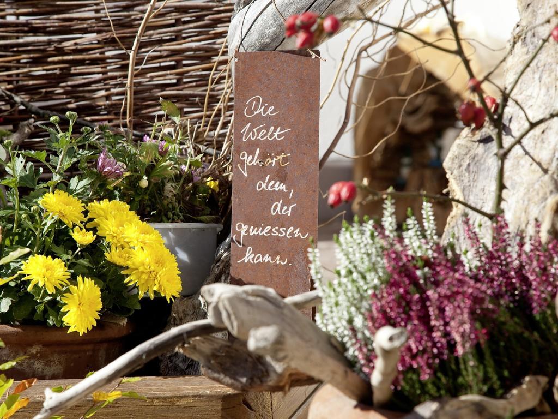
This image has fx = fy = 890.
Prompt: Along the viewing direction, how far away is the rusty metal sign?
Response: 1.42 meters

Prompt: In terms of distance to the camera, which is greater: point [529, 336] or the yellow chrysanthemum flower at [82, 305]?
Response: the yellow chrysanthemum flower at [82, 305]

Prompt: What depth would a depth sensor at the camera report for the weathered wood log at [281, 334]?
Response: 0.89 meters

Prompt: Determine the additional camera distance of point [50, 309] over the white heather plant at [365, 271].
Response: 0.35 meters

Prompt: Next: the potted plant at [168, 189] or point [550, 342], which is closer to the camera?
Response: point [550, 342]

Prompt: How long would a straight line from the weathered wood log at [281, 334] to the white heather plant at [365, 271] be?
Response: 0.13 meters

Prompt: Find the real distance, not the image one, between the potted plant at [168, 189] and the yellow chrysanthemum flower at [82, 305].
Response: 0.33 meters

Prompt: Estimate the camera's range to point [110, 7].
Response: 1.91 meters

